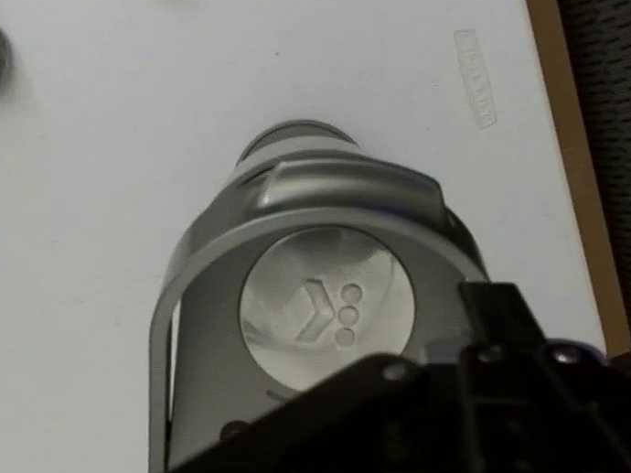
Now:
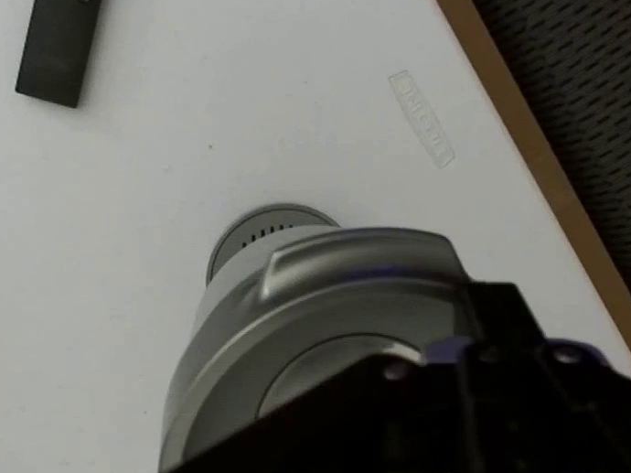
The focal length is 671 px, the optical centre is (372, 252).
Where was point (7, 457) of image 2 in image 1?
[30, 282]
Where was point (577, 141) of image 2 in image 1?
[613, 139]
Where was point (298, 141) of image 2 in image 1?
[357, 69]
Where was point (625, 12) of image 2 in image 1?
out of view
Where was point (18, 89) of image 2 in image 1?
out of view
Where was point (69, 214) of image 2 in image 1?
[136, 80]
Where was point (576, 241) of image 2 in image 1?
[585, 230]
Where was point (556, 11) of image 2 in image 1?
[629, 11]
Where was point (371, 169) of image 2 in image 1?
[416, 113]
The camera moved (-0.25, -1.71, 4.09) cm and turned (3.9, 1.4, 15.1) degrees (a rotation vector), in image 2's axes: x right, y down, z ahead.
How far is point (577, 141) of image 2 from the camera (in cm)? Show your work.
Match in image 1: (613, 139)
Lens distortion: small
Corrected for the turn = (613, 139) rotated by (-3.9, -1.4, -15.1) degrees = (561, 130)
Disparity in x = 561 - 577 = -16 px
Pixels from centre = 561 - 372 = 189 px
Depth = (focal length * move right - pixels from centre * move ahead) / disparity = (671 * (-0.25) - 189 * 4.09) / (-16) = (-167.75 - 773.01) / (-16) = -940.76 / (-16) = 58.8 cm
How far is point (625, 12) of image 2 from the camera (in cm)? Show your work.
Match in image 1: out of view, so can't triangulate
Estimated depth ≈ 57.8 cm
